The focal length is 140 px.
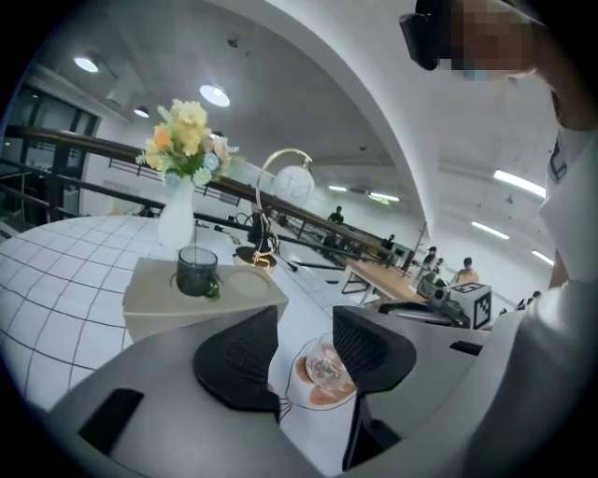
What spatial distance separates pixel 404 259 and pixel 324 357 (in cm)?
299.6

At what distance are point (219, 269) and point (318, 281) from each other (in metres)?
0.392

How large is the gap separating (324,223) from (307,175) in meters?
0.697

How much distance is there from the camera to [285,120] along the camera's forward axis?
284.1 cm

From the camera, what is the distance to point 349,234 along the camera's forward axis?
1.313 m

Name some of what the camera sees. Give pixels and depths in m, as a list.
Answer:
- gold-ringed globe lamp [292, 183]: 0.394 m

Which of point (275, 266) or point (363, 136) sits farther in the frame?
point (363, 136)

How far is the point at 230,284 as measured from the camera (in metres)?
0.213

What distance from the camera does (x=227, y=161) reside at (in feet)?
1.049

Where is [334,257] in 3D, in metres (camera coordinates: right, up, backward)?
(0.896, -0.554, -3.930)

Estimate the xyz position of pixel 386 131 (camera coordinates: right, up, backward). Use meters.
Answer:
(0.851, 1.095, -1.127)

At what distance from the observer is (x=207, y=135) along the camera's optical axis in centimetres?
24.6

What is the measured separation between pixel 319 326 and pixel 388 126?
5.598 feet

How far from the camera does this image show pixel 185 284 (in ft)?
0.487

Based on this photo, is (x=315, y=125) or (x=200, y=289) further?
(x=315, y=125)

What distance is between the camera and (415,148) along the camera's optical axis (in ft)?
4.688

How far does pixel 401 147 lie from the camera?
1.250m

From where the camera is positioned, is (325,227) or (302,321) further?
(325,227)
